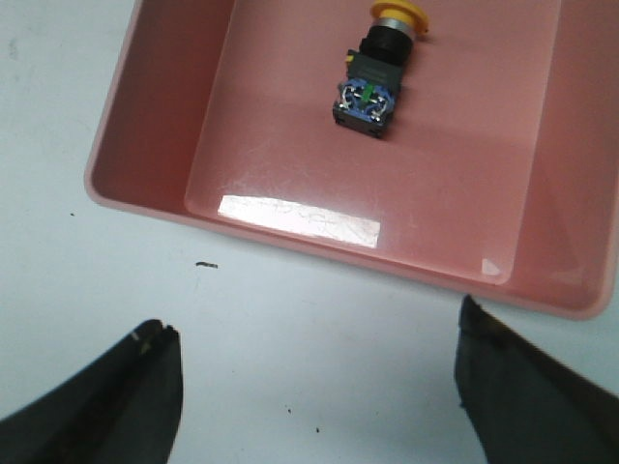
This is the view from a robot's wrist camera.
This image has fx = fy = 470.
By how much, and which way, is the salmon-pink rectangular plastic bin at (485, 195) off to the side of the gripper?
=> Right: 11.0 centimetres.
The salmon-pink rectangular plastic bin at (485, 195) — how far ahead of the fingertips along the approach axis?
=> About 19.7 centimetres.
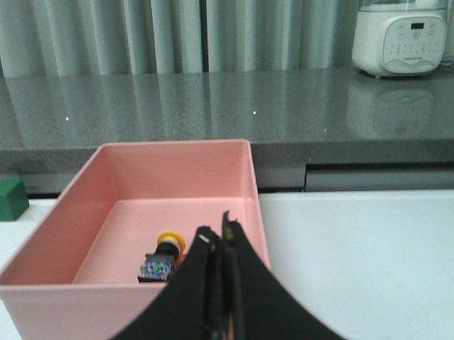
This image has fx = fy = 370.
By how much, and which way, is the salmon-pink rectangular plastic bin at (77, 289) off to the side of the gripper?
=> Left: 11.7 centimetres.
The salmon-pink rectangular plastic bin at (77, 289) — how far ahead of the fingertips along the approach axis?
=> About 14.9 centimetres.
